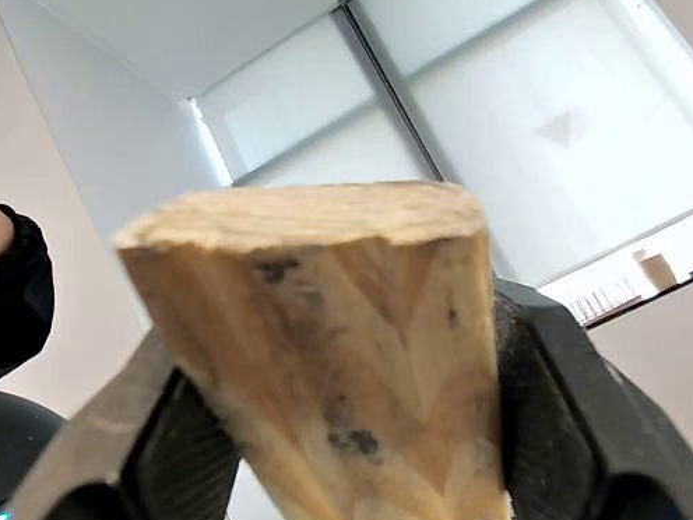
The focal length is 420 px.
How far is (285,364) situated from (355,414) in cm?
1.3

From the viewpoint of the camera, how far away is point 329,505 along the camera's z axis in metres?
0.069

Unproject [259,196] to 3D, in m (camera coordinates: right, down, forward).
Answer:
(-0.013, -0.009, 0.063)

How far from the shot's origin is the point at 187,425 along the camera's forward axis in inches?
2.39

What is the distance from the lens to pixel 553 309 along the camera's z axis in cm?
6.8

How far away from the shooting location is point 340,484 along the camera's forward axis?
0.066 meters

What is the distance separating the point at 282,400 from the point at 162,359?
1.9 cm

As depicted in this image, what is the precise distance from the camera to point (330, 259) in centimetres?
5.4

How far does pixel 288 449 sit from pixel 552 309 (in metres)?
0.047

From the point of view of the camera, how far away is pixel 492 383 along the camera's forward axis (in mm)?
61

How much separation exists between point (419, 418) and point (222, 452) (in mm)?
33

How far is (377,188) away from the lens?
0.065 meters

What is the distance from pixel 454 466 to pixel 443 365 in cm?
1.9

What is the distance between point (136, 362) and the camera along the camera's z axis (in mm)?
64

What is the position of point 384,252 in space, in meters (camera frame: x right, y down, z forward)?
(0.005, -0.001, 0.053)

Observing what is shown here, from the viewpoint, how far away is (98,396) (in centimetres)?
6.0

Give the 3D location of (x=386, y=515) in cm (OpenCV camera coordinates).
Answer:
(0.7, 4.2, 6.9)
